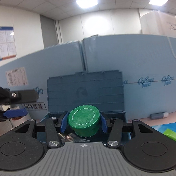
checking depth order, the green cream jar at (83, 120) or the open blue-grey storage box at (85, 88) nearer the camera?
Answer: Of the green cream jar at (83, 120) and the open blue-grey storage box at (85, 88), the lower depth value goes to the green cream jar.
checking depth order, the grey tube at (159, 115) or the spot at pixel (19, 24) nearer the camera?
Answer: Of the grey tube at (159, 115) and the spot at pixel (19, 24), the lower depth value goes to the grey tube at (159, 115).
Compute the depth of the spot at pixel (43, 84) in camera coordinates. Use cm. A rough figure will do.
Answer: From where the picture was taken, the spot at pixel (43, 84) is about 33 cm away.
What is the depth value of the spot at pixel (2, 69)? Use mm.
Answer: Seen from the camera, the spot at pixel (2, 69) lies at a depth of 323 mm.
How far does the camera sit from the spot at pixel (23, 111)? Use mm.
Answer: The distance from the camera to the spot at pixel (23, 111) is 194 mm.
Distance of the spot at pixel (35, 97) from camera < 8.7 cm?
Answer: no
